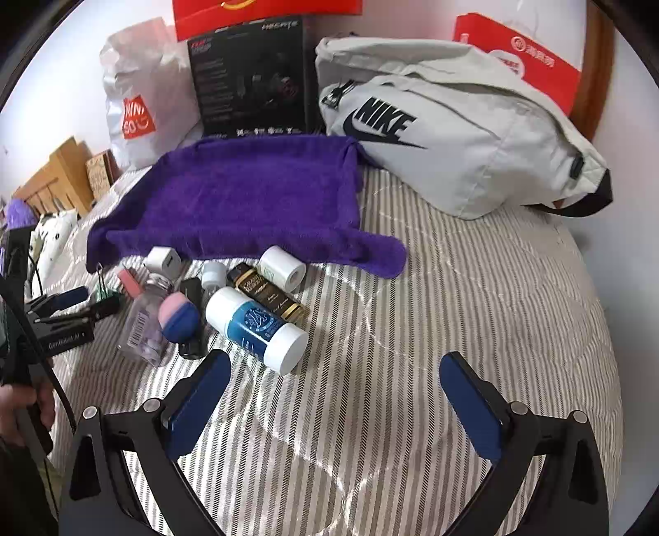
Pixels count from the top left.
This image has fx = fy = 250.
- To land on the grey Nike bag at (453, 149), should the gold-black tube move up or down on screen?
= up
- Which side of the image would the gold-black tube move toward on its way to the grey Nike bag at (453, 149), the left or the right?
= right
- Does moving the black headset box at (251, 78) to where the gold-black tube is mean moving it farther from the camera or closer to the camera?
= closer
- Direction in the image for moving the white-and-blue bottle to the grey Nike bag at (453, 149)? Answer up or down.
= up
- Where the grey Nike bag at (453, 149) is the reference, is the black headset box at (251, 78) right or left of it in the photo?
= left
